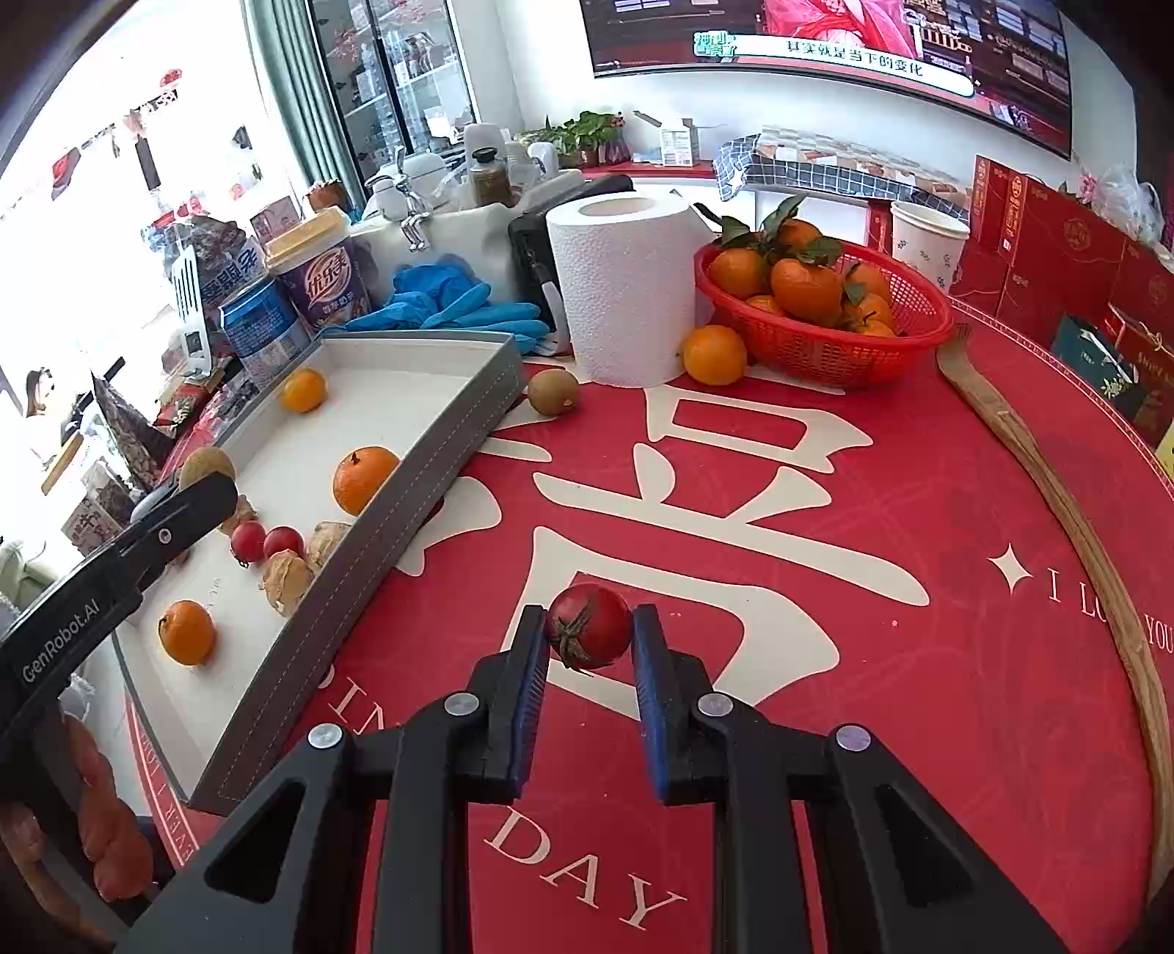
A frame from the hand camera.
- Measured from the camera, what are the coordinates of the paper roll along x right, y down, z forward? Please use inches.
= (0.6, -4.7, 7.5)
